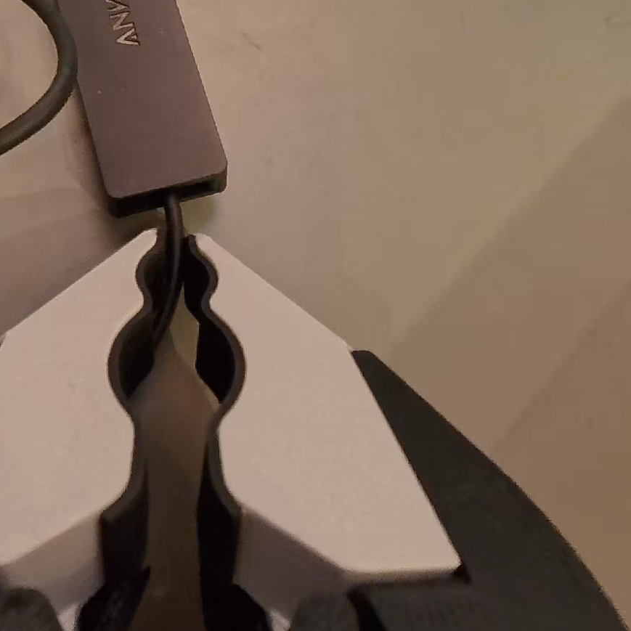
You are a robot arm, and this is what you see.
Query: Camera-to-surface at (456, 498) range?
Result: The depth is 3.1 inches.
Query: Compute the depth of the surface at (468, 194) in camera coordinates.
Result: It's roughly 7.2 inches from the lens.
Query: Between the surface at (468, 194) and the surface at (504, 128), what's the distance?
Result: Close to 1.0 inches.
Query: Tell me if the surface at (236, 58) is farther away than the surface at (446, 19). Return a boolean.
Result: false
